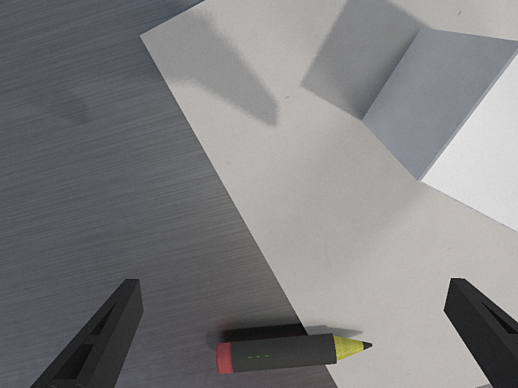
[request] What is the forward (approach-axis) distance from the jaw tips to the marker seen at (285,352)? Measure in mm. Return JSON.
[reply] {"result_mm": 89}
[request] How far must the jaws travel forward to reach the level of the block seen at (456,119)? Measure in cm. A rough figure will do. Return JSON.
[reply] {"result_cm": 3}
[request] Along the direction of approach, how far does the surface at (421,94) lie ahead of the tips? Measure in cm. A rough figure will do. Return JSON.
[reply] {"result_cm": 6}
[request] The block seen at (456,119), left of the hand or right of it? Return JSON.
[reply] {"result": "right"}
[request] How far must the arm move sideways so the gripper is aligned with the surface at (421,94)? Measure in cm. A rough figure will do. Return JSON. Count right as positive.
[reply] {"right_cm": 5}
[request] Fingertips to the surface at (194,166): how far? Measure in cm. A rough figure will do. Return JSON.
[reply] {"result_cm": 11}
